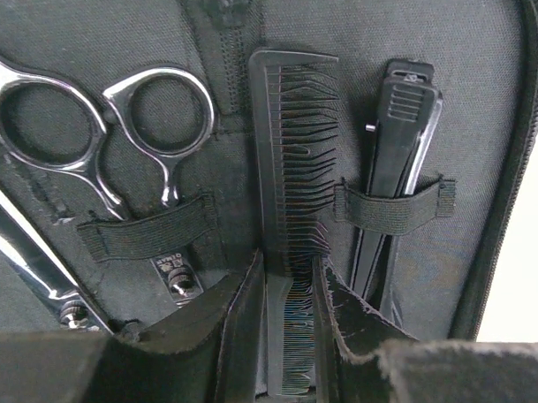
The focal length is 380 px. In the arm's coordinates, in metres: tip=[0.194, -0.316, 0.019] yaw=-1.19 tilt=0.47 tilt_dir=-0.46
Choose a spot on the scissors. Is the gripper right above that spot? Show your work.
Scissors: pixel (12, 79)
Spot straight below the gripper: (288, 259)
Gap right in the image ≈ -0.067 m
Gap up in the image ≈ 0.074 m
Image right, in the arm's axes = (cos(yaw), sin(yaw)) = (cos(-1.19), sin(-1.19)) = (0.372, -0.928)
Image up, in the arm's axes = (-sin(yaw), cos(yaw)) = (0.928, 0.372)
Move = gap right × image right + gap up × image up = -0.067 × (0.372, -0.928) + 0.074 × (0.928, 0.372) = (0.044, 0.090) m
Goal = tip + move = (0.194, -0.316) + (0.044, 0.090) = (0.238, -0.226) m
Distance to move = √(0.044² + 0.090²) = 0.100 m
Lined up (within 0.02 m)? 0.100 ≥ 0.02, so no
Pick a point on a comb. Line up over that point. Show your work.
Comb: pixel (293, 94)
Spot straight below the gripper: (288, 259)
Gap right in the image ≈ 0.002 m
Gap up in the image ≈ 0.066 m
Image right, in the arm's axes = (cos(yaw), sin(yaw)) = (cos(-1.19), sin(-1.19)) = (0.372, -0.928)
Image up, in the arm's axes = (-sin(yaw), cos(yaw)) = (0.928, 0.372)
Move = gap right × image right + gap up × image up = 0.002 × (0.372, -0.928) + 0.066 × (0.928, 0.372) = (0.062, 0.023) m
Goal = tip + move = (0.194, -0.316) + (0.062, 0.023) = (0.256, -0.293) m
Distance to move = √(0.062² + 0.023²) = 0.066 m
Lined up already (within 0.02 m)? 0.066 ≥ 0.02, so no
